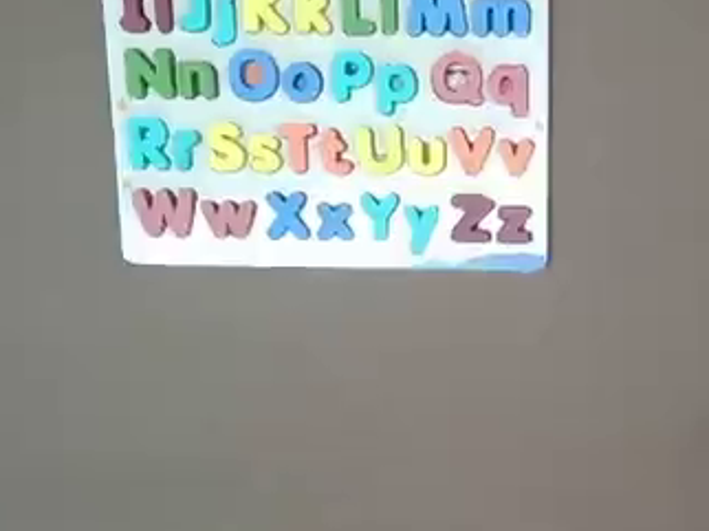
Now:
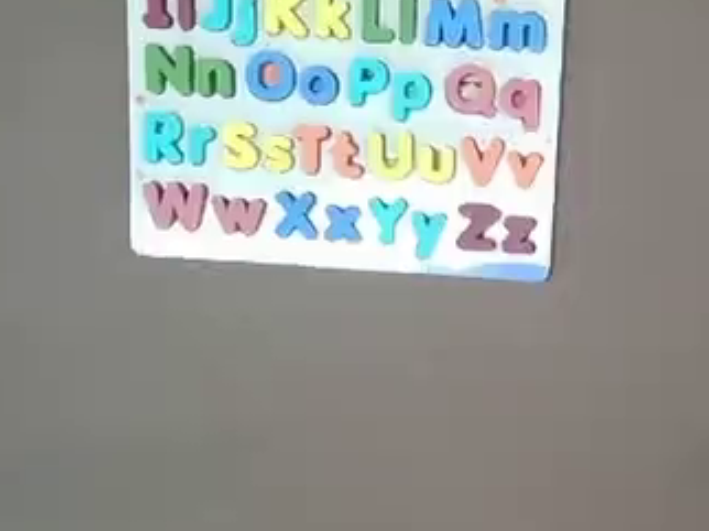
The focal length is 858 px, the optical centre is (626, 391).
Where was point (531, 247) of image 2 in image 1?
[528, 237]
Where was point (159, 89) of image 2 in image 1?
[141, 94]
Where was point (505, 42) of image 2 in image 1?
[489, 28]
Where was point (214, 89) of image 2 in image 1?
[197, 91]
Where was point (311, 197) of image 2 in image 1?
[301, 196]
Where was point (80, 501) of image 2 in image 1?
[87, 515]
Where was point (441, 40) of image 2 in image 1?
[424, 29]
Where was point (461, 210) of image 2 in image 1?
[453, 202]
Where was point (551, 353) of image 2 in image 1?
[553, 343]
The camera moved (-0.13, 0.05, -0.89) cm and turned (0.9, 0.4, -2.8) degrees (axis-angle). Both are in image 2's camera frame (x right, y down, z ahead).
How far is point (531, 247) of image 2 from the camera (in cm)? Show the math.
Same point in image 1: (528, 237)
Lens distortion: small
With the camera's turn undone = (528, 237) rotated by (-0.9, -0.4, 2.8) degrees = (530, 246)
Shift in x = 530 − 531 = -1 px, too small to triangulate
Estimated depth ≈ 60.3 cm
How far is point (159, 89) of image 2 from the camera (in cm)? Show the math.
Same point in image 1: (141, 94)
Lens distortion: small
With the camera's turn undone = (141, 94) rotated by (-0.9, -0.4, 2.8) degrees = (151, 84)
Shift in x = 151 − 159 = -8 px, too small to triangulate
Estimated depth ≈ 58.9 cm
